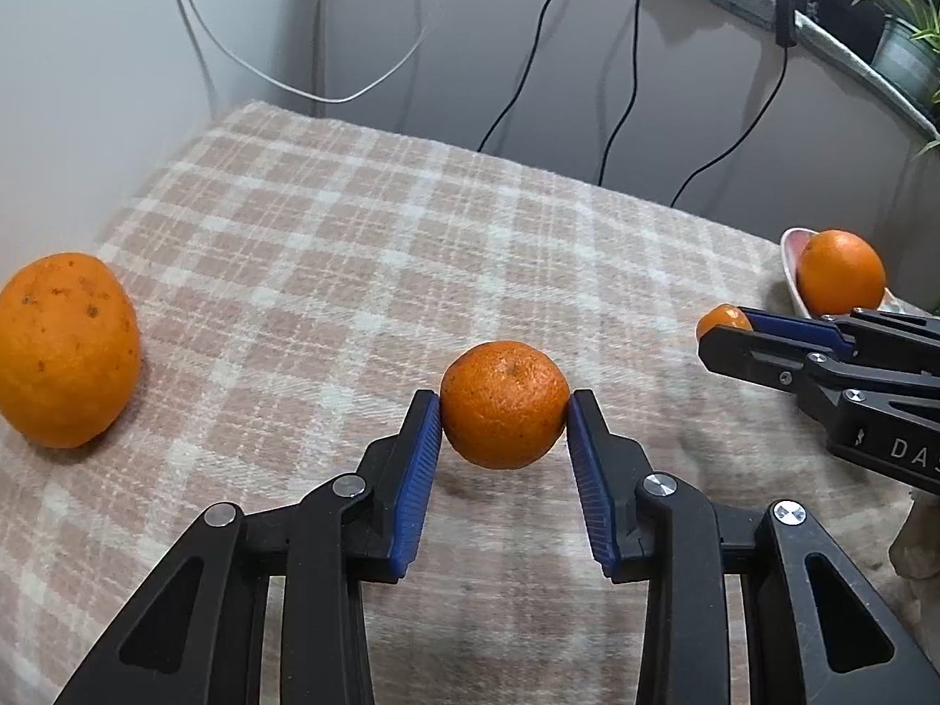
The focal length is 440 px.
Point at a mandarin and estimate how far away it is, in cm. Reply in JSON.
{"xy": [504, 404], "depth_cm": 11.0}
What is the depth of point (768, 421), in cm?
19.5
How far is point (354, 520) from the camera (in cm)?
7.0
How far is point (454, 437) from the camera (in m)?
0.113
